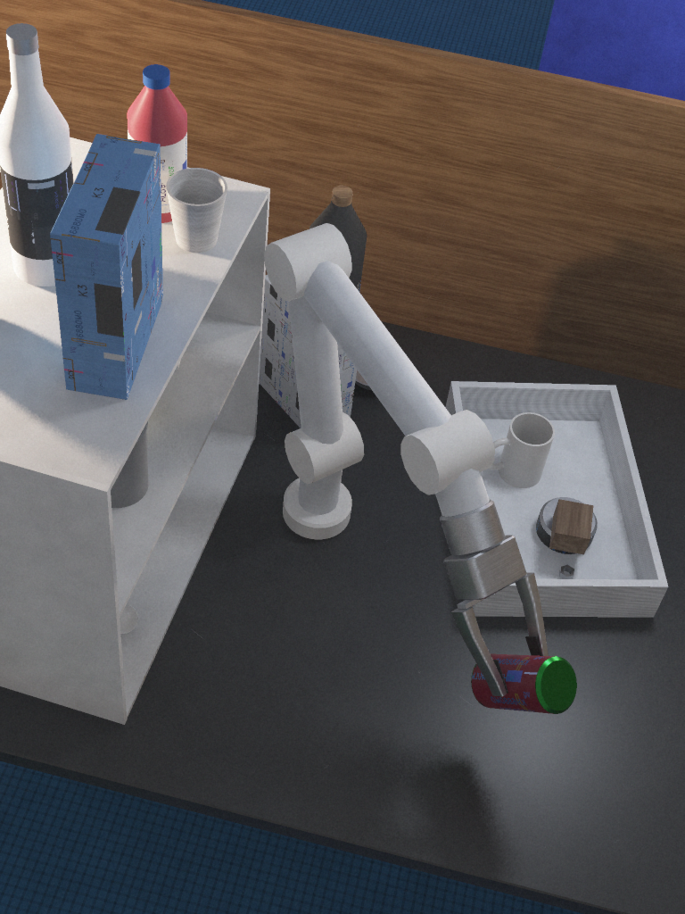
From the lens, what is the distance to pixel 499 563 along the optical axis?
152.4cm

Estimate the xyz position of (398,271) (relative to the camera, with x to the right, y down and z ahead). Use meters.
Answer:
(0.101, -0.337, 2.371)

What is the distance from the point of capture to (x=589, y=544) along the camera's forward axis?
6.215 feet

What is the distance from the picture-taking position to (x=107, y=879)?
2.316m

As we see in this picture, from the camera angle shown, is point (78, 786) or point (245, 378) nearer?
point (245, 378)

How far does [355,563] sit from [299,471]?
0.164 metres

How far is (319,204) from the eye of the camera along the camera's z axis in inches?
90.55

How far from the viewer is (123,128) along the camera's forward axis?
2.276 metres

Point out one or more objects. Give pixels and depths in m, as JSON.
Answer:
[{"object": "can", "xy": [529, 684], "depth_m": 1.508}, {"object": "bottle", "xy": [32, 160], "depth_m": 1.352}]

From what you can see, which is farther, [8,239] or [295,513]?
[295,513]

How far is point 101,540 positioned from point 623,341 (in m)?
1.297

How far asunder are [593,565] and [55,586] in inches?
31.73

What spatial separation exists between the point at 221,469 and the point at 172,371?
1.721ft

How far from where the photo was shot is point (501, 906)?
92.46 inches

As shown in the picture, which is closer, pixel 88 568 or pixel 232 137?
pixel 88 568

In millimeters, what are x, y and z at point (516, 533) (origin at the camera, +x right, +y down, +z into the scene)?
(256, 112, 1911)

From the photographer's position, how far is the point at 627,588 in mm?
1780

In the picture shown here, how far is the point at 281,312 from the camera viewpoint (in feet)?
6.237
